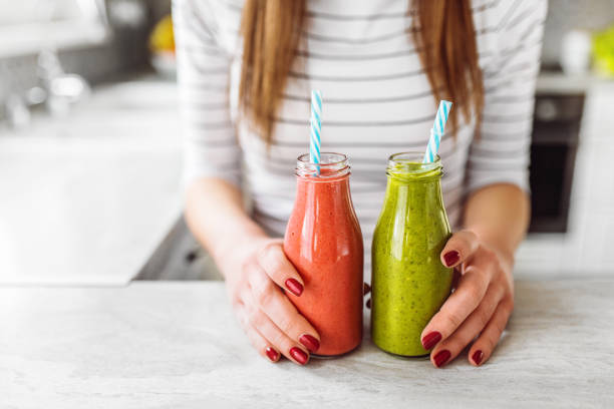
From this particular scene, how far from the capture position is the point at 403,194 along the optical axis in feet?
1.59

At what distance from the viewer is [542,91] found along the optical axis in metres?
2.20

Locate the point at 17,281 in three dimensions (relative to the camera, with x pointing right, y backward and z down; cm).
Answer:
(-40, -73, 11)

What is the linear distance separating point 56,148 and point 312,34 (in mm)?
923

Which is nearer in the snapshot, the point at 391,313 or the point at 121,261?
the point at 391,313

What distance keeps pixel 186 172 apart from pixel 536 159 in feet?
5.83

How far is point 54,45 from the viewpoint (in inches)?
76.9

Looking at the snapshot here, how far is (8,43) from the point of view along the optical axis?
165 cm

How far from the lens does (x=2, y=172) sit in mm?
1236

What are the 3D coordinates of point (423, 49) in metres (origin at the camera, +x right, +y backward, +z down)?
(0.17, -0.78, -0.23)

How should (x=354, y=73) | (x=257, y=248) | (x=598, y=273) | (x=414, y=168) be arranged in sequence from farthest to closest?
(x=598, y=273) → (x=354, y=73) → (x=257, y=248) → (x=414, y=168)

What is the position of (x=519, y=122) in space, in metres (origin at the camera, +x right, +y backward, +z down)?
(0.33, -0.84, -0.13)

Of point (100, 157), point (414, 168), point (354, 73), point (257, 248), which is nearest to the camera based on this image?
point (414, 168)

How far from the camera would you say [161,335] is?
0.59 metres

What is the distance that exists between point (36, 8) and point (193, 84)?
153 cm

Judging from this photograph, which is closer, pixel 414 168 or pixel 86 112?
pixel 414 168

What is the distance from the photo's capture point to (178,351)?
1.82 feet

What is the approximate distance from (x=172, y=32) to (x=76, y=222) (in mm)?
1687

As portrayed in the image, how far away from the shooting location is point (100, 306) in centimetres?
66

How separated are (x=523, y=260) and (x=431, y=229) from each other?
82.3 inches

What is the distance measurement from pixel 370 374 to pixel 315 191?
0.18m

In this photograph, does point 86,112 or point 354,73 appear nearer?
point 354,73

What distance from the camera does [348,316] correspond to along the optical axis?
0.52 m
